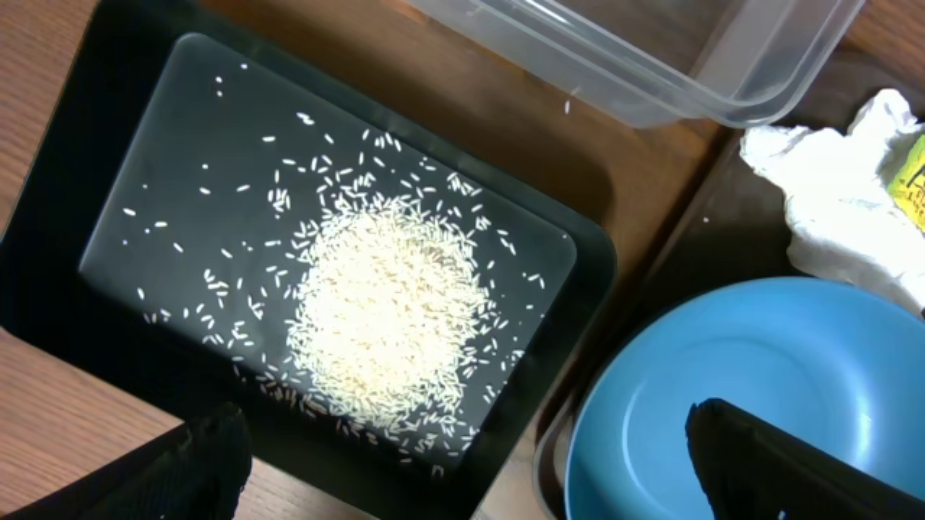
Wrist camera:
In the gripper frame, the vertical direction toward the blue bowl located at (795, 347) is down.
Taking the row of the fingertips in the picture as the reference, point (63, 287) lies above it.
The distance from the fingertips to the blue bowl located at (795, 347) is 246 millimeters.
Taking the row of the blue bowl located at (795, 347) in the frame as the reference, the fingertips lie below it.
